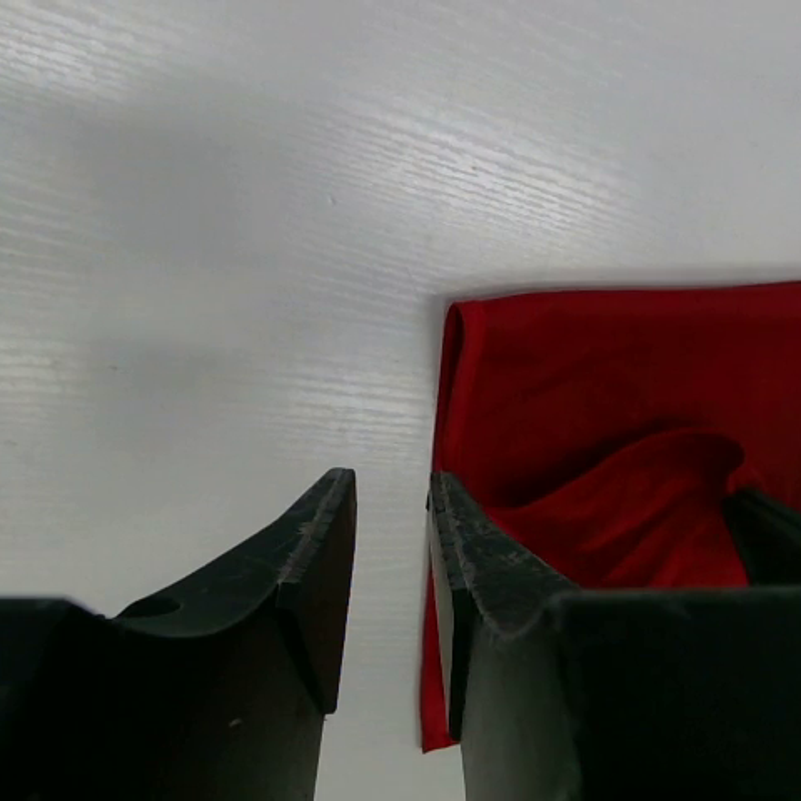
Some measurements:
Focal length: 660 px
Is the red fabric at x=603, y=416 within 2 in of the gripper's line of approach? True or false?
False
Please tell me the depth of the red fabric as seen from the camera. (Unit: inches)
Roughly 10.7 in.
